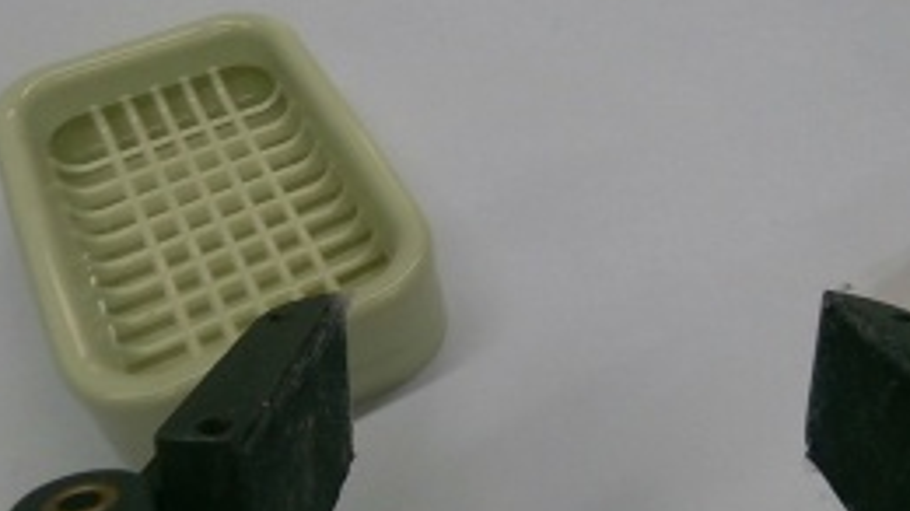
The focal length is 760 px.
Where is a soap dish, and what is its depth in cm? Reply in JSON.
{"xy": [208, 201], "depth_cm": 20.2}
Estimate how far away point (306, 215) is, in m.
0.208
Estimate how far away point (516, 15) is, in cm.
28.2
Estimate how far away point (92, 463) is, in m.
0.177
